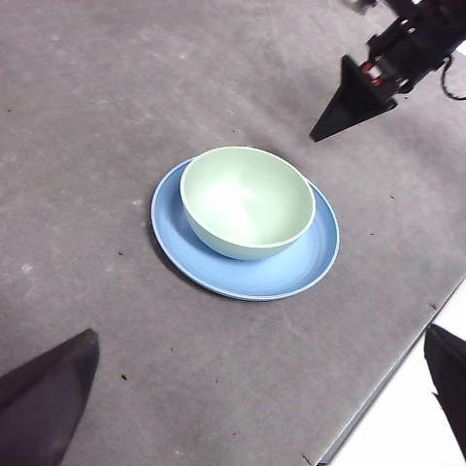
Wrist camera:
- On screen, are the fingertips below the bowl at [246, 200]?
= yep
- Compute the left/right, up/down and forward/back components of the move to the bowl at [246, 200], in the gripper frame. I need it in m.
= left 0.021, down 0.068, forward 0.376
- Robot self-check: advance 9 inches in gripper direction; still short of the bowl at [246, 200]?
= yep
